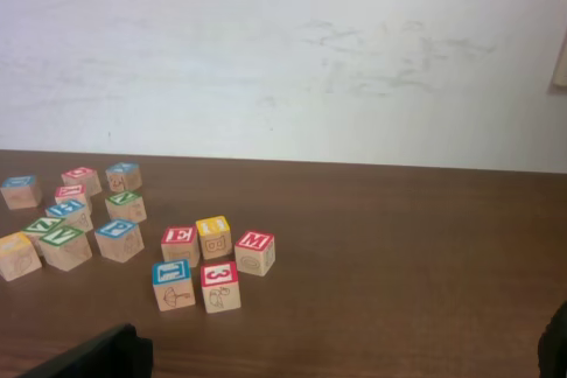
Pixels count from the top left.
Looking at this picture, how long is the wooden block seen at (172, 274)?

about 41 millimeters

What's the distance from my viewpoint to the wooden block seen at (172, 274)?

about 327 millimeters

